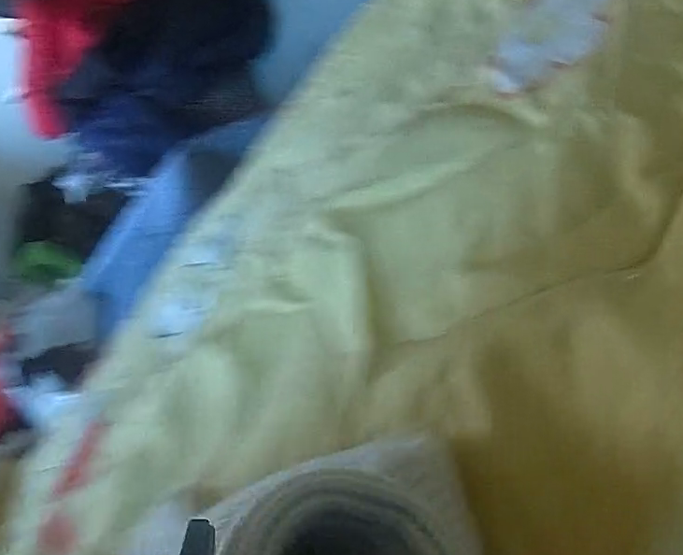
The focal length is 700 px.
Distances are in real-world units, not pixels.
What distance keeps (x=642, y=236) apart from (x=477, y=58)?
13.2 centimetres

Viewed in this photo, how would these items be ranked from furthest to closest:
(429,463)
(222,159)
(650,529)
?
(222,159) → (429,463) → (650,529)

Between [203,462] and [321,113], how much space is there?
0.200m

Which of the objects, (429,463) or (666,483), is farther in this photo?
(429,463)

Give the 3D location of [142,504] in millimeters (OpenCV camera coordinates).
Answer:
(-103, 118, 341)

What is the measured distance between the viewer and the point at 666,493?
119 millimetres

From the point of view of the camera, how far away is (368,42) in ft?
1.232

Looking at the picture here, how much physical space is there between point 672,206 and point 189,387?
26.5cm

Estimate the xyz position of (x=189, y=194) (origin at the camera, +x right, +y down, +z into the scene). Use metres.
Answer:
(-0.140, -0.079, 0.642)

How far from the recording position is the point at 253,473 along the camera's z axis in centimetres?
26.2

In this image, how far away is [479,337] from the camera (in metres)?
0.191

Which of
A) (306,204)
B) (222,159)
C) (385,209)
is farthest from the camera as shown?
(222,159)

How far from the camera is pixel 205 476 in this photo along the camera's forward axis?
29.5 centimetres

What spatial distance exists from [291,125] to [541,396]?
295mm

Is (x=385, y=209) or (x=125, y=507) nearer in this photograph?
(x=385, y=209)

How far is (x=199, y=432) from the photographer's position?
32.1cm

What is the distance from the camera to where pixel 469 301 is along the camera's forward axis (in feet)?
0.662

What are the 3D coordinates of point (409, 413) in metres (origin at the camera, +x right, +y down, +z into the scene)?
(0.020, 0.039, 0.201)

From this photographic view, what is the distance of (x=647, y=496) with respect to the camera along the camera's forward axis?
12.2cm

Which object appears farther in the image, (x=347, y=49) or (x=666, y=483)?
(x=347, y=49)

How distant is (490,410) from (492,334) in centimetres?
2.3

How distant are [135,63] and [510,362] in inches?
53.25

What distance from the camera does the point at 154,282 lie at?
0.539 m
